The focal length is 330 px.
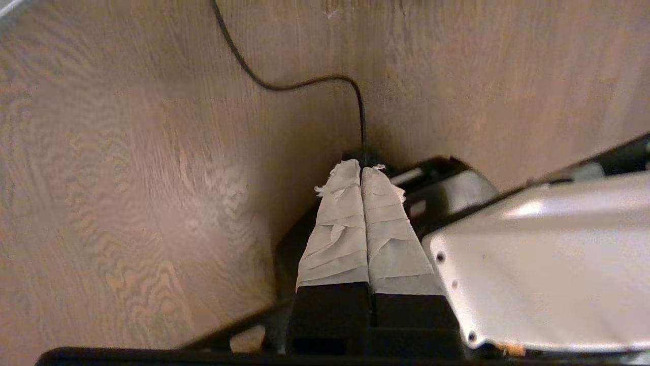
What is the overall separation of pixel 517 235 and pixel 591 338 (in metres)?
0.139

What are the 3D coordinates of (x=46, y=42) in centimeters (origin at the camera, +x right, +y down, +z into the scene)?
(-42.3, -21.9, 49.8)

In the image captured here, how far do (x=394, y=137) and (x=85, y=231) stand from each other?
2.288 feet

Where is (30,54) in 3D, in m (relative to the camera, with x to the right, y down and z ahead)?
(-0.446, -0.199, 0.495)

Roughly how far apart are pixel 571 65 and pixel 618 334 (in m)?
0.947

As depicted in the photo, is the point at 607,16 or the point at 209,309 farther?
the point at 607,16

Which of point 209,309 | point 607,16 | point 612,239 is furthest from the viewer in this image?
point 607,16

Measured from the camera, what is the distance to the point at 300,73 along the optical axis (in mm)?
674

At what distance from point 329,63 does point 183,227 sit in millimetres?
463

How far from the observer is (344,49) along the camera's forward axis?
69.2cm

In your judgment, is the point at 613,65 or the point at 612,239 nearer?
the point at 612,239

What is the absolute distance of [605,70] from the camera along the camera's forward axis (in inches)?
42.52

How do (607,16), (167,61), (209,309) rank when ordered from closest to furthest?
(167,61) < (209,309) < (607,16)

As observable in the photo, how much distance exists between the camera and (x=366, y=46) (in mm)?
711

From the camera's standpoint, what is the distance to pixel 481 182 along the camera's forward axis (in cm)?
60.9

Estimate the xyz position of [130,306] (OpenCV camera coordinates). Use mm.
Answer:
(-426, 262, 712)

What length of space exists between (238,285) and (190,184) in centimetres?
28.8

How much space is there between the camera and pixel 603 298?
371 millimetres

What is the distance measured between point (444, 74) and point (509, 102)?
27.4cm

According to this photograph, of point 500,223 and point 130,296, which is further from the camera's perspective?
point 130,296

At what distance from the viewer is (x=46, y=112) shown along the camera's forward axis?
528mm

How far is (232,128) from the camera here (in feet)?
2.161

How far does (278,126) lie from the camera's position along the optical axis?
69.6cm
